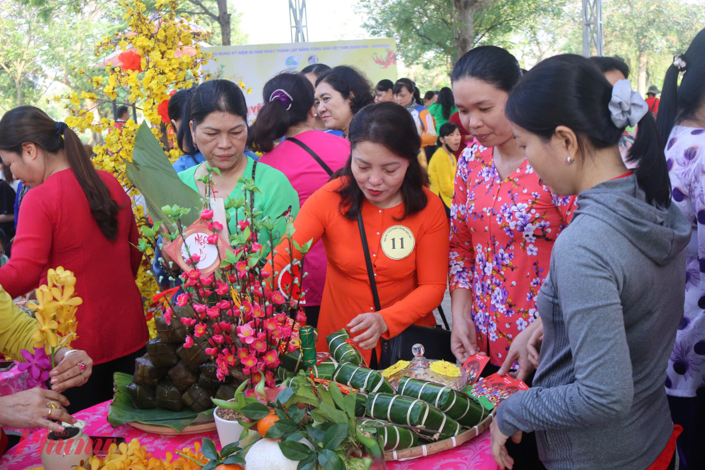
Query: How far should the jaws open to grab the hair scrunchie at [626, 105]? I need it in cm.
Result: 8.2
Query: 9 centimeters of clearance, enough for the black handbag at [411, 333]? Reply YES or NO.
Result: NO
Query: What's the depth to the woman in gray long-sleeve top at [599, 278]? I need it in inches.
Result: 52.9
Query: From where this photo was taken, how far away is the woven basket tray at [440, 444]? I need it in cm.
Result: 156.4
